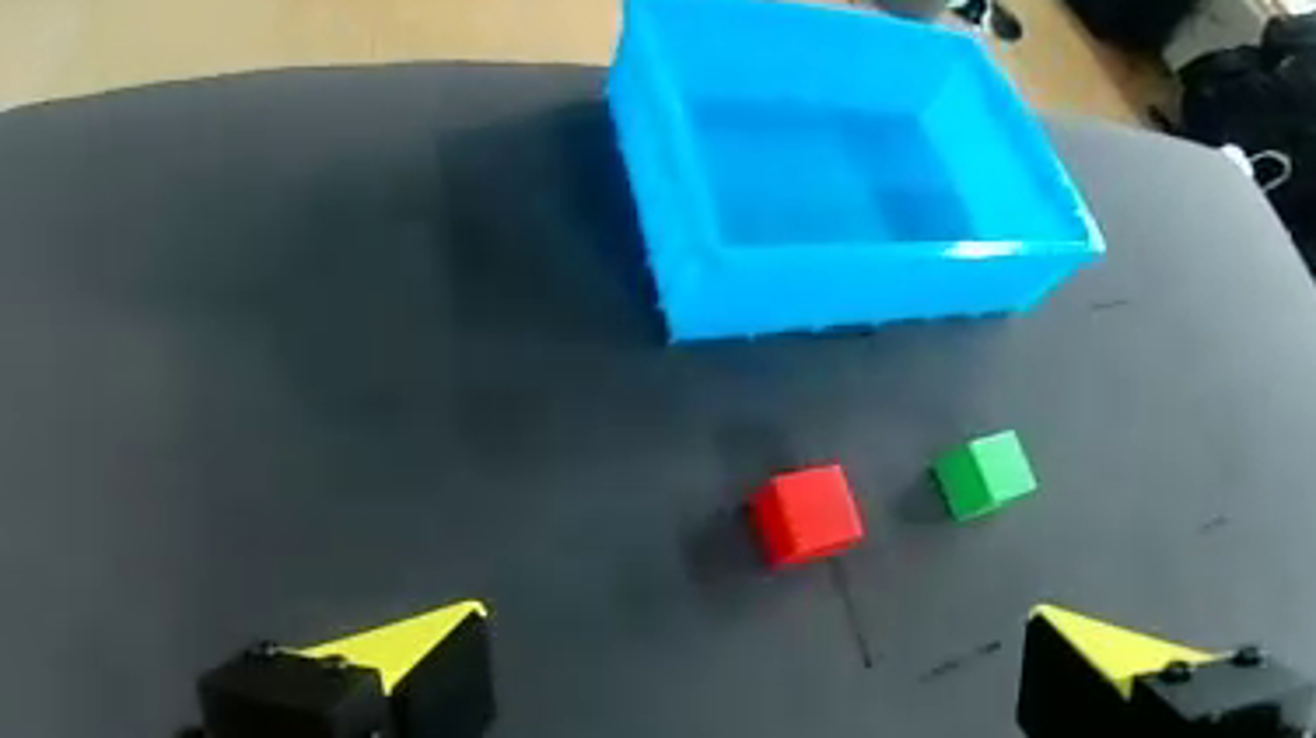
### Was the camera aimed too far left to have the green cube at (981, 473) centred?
Yes

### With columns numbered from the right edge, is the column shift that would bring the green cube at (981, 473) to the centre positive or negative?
Positive

